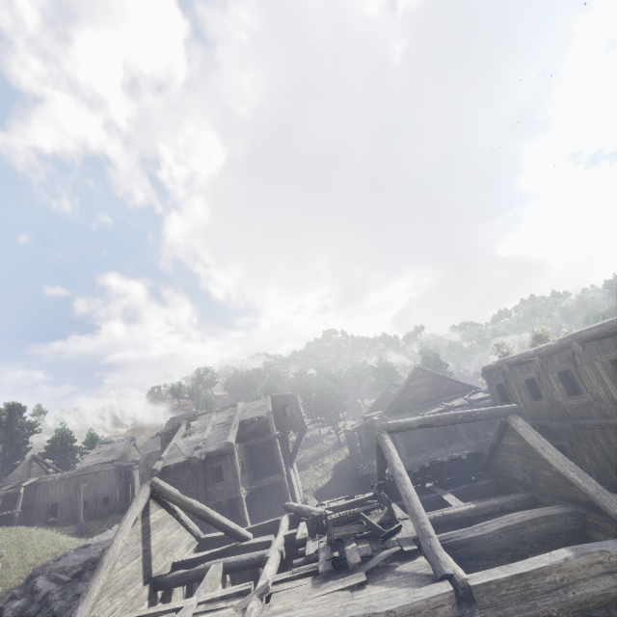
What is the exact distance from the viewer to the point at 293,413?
25.5 meters

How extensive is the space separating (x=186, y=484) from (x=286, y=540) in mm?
10094

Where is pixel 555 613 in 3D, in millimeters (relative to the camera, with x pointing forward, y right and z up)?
(6125, 4910, -6058)

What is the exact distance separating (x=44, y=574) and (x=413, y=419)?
2632 cm

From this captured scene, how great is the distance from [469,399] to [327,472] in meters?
16.8

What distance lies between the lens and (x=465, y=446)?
21516mm

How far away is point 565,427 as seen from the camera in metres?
12.0

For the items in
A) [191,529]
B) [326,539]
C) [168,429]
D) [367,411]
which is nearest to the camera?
[326,539]

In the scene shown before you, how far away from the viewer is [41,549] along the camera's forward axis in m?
24.0

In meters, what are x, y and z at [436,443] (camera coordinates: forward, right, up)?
(23.77, 9.84, -10.43)

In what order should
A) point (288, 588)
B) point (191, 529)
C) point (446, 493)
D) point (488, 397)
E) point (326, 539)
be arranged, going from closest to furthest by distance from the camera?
point (288, 588), point (326, 539), point (446, 493), point (191, 529), point (488, 397)

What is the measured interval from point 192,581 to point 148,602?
4.58ft

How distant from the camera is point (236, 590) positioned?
28.6 feet

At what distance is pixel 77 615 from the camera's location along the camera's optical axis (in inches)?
307

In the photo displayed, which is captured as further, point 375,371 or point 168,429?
point 375,371

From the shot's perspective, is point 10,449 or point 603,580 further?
point 10,449

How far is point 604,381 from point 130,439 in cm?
5279

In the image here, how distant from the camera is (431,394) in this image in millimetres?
25609

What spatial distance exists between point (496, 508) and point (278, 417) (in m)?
17.5

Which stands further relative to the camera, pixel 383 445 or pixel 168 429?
pixel 168 429

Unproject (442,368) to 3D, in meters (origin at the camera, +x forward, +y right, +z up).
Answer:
(41.25, 17.98, -8.06)

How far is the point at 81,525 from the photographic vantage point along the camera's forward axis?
3191cm

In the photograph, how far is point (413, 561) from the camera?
26.8 ft
